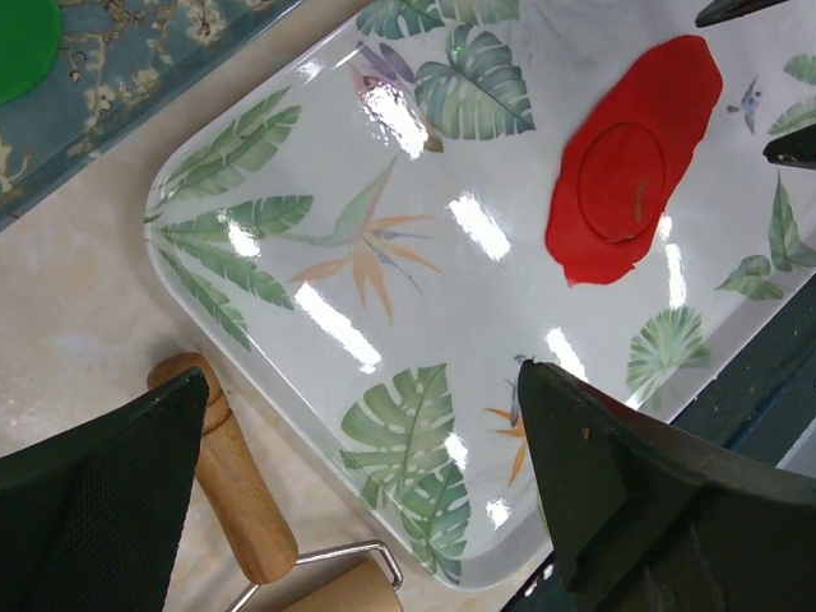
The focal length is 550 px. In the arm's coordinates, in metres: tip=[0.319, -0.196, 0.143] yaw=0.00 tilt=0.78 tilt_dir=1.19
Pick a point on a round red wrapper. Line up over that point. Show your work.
Round red wrapper: at (627, 153)
Going straight down, the gripper lands at: (283, 307)
Error right in the image ≈ 0.200 m
Error up in the image ≈ 0.080 m
Image right, in the arm's axes = (cos(yaw), sin(yaw)) = (cos(0.00), sin(0.00)) = (1.000, 0.000)
Image up, in the arm's axes = (-sin(yaw), cos(yaw)) = (0.000, 1.000)
Move = error right · image right + error up · image up = 0.200 · (1.000, 0.000) + 0.080 · (0.000, 1.000) = (0.200, 0.080) m
Target = tip + move = (0.319, -0.196) + (0.200, 0.080) = (0.519, -0.116) m
Length of the move = √(0.200² + 0.080²) = 0.215 m
Already lined up (within 0.02 m)? 0.215 ≥ 0.02, so no
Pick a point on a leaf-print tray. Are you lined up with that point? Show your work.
Leaf-print tray: at (349, 204)
Going straight down, the gripper lands at: (283, 307)
Error right in the image ≈ 0.033 m
Error up in the image ≈ 0.049 m
Image right, in the arm's axes = (cos(yaw), sin(yaw)) = (cos(0.00), sin(0.00)) = (1.000, 0.000)
Image up, in the arm's axes = (-sin(yaw), cos(yaw)) = (0.000, 1.000)
Move = error right · image right + error up · image up = 0.033 · (1.000, 0.000) + 0.049 · (0.000, 1.000) = (0.033, 0.049) m
Target = tip + move = (0.319, -0.196) + (0.033, 0.049) = (0.352, -0.147) m
Length of the move = √(0.033² + 0.049²) = 0.059 m
Lined up (within 0.02 m)? 0.059 ≥ 0.02, so no
